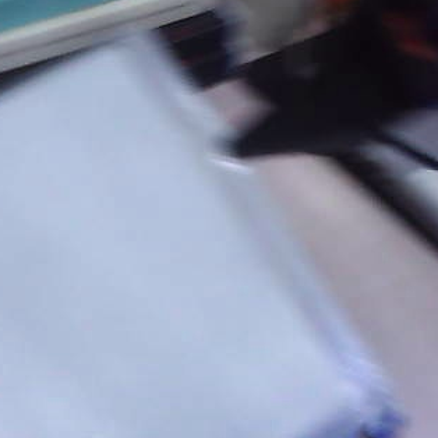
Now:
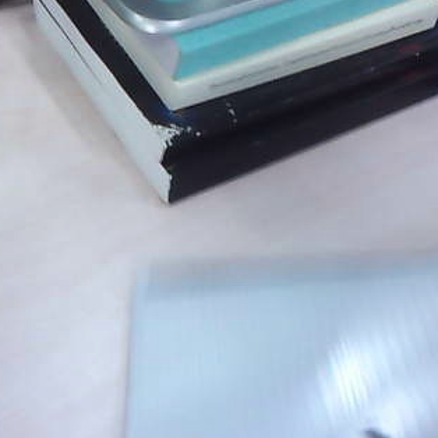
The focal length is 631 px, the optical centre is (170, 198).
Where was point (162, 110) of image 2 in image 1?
out of view
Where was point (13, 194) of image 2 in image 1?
out of view
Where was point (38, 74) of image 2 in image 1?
out of view
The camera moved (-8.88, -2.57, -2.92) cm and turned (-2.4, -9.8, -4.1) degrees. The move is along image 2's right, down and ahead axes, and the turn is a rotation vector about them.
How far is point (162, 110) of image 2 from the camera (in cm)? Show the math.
Same point in image 1: out of view, so can't triangulate
Estimated depth ≈ 41.2 cm
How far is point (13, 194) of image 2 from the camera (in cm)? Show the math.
Same point in image 1: out of view, so can't triangulate
Estimated depth ≈ 41.4 cm
